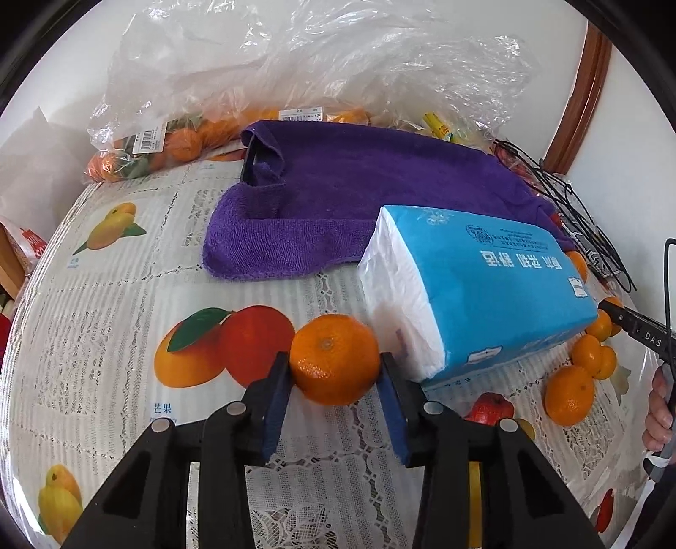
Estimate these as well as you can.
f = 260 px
The range from the camera to the orange at (x=334, y=359) is ninety-eight millimetres.
The distance between the lens and the purple towel at (x=306, y=212) is one hundred ninety-five millimetres.
In this image, the depth of the fruit at (x=491, y=406) is roughly one hundred five millimetres.
From the image, the width of the orange at (x=334, y=359) is estimated at thirty-seven millimetres.
The estimated distance from the fruit at (x=491, y=406) to the orange at (x=334, y=359) is eighty-six millimetres.
